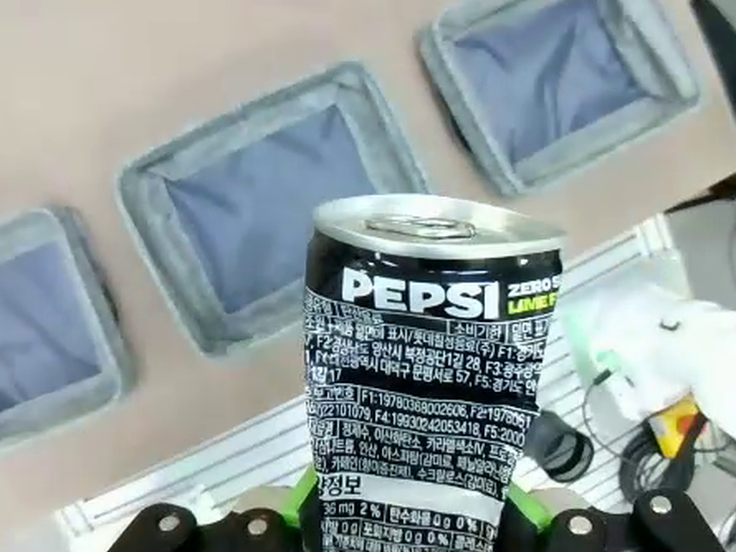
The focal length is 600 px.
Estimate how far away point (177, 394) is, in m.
0.660
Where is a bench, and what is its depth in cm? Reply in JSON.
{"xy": [80, 86], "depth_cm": 59.8}
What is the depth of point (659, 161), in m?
0.708
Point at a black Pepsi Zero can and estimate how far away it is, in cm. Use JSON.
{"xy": [425, 385], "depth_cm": 10.3}
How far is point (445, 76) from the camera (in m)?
0.611
